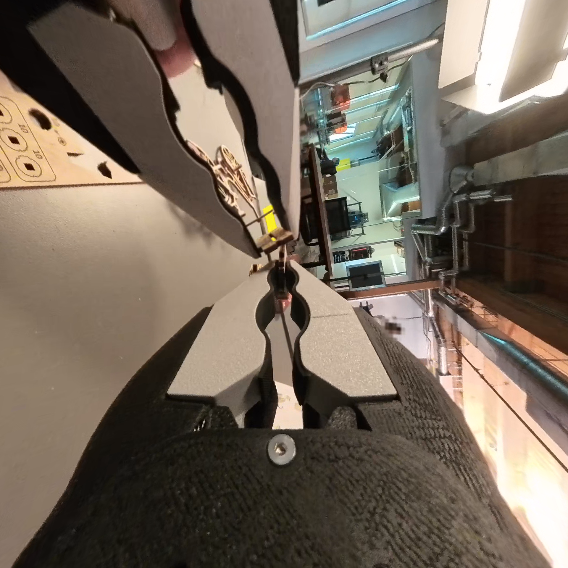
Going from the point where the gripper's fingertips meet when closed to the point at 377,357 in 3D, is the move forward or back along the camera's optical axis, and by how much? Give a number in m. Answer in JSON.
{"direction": "back", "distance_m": 0.078}

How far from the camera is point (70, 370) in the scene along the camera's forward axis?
0.395 ft

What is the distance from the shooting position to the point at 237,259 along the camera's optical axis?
1.081 ft

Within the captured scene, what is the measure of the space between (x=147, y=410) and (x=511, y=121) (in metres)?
4.805

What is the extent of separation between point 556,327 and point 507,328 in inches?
48.64

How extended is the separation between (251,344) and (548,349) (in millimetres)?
4593

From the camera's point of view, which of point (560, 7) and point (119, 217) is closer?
point (119, 217)

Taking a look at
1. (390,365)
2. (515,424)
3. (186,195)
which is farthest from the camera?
(515,424)

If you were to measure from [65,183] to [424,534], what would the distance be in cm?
19.2

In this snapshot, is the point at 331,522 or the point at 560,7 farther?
the point at 560,7

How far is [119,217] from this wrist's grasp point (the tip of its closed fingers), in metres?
0.115

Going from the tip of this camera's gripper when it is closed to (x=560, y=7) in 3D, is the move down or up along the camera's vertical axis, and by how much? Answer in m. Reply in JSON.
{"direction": "up", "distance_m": 0.351}

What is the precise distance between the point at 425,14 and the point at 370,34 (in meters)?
0.807

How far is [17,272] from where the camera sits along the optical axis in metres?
0.106

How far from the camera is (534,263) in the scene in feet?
11.075

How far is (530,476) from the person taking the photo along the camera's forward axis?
412.2cm

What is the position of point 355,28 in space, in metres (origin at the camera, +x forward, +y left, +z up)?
(3.879, -1.163, 4.163)

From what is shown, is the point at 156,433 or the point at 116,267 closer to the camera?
the point at 156,433

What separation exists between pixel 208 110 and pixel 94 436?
0.367m

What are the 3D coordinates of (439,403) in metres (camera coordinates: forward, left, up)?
(0.062, -0.041, -0.031)

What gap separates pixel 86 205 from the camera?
0.459 ft

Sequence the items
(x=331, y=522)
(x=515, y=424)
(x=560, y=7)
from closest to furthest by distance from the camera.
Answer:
(x=331, y=522)
(x=560, y=7)
(x=515, y=424)

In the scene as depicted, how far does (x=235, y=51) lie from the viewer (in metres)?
0.079

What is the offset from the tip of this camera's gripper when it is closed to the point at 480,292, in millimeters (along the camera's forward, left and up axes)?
(3693, -3168, -150)

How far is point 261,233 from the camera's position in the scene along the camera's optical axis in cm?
44.5

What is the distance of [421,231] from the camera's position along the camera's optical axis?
4.970 meters

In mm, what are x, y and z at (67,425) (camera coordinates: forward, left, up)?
(116, 105, -69)
